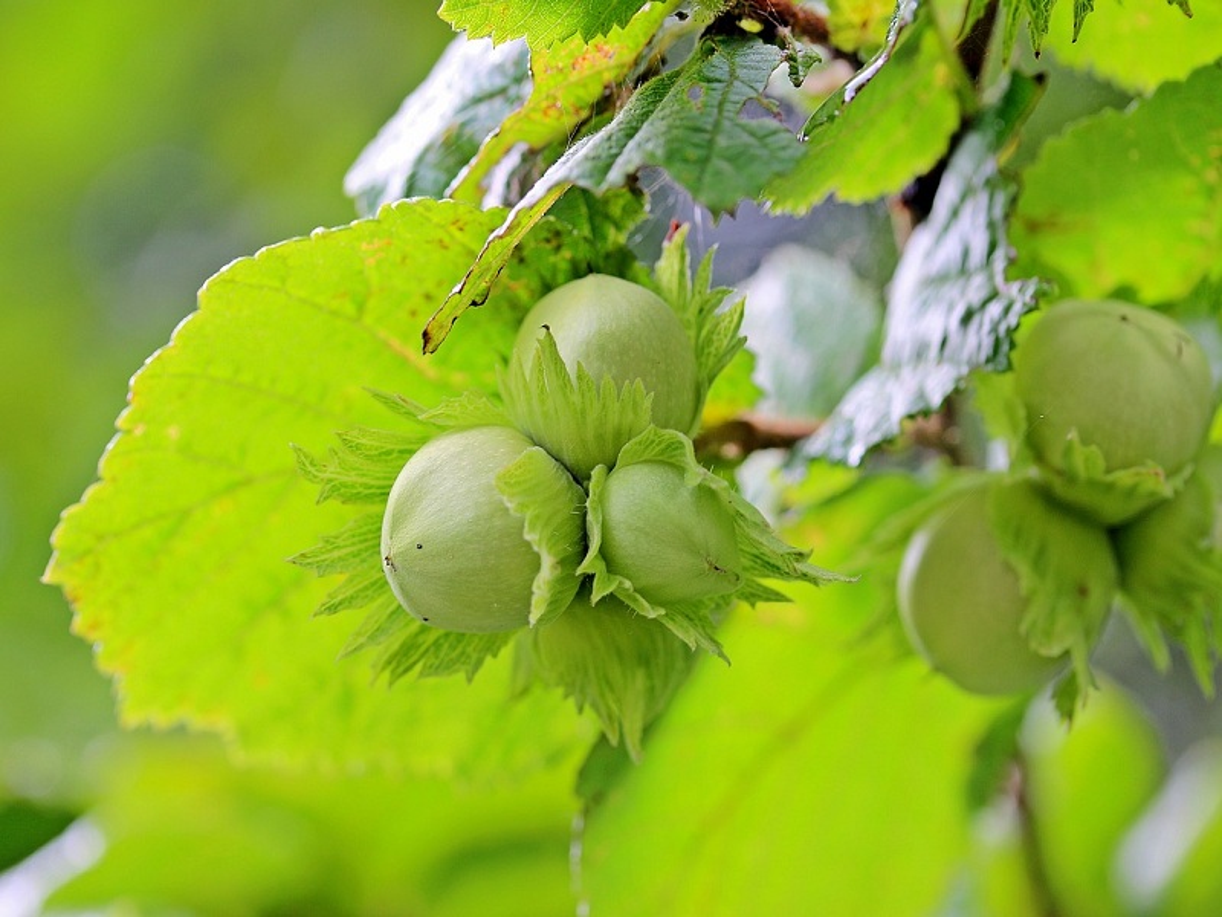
Compared with the point at (x=598, y=326), the brown stem at (x=752, y=436) is farther from the lens by 0.05 m.
The camera sees the green hazelnut at (x=984, y=593) at a depth of 0.20 m.
Between the leaf at (x=258, y=512) and the point at (x=854, y=223), the lens is nearest to the leaf at (x=258, y=512).
Looking through the camera, the point at (x=332, y=745) is about 0.23 m away.
distance from the leaf at (x=258, y=512) to the brown stem at (x=752, y=436) is roughly 0.06 m
The distance from the camera to the point at (x=521, y=528) comes out to 0.17 m.
